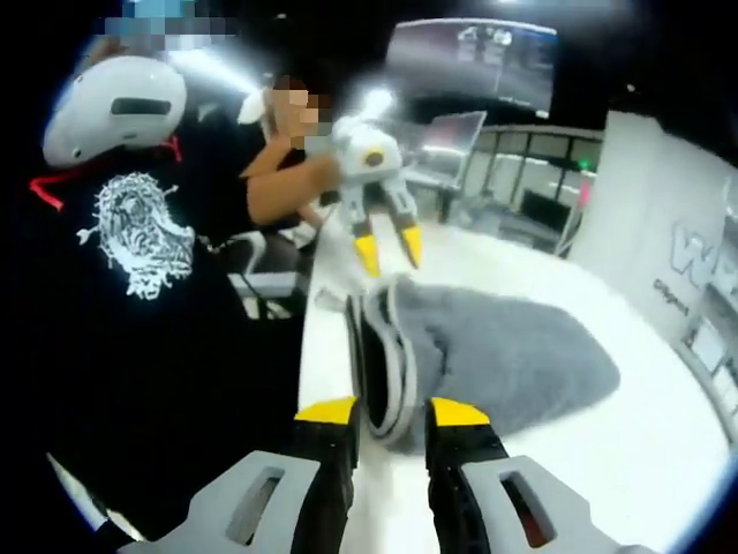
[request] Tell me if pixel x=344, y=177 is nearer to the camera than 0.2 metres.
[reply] Nope.
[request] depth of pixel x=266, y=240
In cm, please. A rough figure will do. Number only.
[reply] 63
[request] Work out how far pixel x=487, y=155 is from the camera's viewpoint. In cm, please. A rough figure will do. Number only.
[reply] 422
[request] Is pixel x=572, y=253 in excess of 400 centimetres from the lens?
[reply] Nope.
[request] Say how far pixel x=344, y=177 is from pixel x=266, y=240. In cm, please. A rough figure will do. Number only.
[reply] 46
